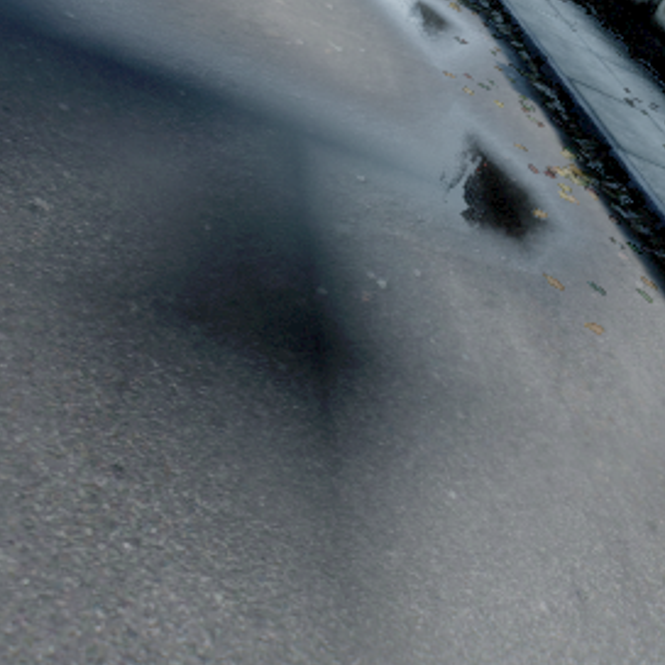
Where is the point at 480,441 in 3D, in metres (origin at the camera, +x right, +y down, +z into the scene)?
(0.75, 0.53, 4.05)

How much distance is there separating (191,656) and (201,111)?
12.0 ft

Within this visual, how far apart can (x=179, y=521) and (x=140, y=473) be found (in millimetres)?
240

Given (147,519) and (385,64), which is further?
(385,64)

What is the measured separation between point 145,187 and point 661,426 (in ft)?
11.3

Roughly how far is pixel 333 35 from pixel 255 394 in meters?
5.12

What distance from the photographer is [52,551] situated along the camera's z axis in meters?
2.65

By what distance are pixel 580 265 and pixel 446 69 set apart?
3274 mm

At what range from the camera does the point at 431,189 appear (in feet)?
19.5

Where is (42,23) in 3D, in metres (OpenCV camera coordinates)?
(-1.97, -2.11, 5.10)

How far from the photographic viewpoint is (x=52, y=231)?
3718 mm

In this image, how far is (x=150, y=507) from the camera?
2.93 meters

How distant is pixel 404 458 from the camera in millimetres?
3713

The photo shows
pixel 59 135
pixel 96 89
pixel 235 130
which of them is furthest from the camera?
pixel 235 130

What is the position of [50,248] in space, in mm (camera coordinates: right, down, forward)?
(-1321, -409, 3629)

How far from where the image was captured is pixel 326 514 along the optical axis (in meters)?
3.28

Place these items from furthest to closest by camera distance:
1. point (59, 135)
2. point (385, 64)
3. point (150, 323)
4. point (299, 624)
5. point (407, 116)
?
point (385, 64), point (407, 116), point (59, 135), point (150, 323), point (299, 624)

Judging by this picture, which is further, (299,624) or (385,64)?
(385,64)

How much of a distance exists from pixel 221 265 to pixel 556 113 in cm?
621

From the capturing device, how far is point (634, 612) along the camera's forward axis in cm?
368

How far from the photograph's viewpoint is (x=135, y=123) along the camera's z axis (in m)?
4.73

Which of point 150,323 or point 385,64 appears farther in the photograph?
point 385,64

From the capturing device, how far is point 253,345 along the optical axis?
3785 mm
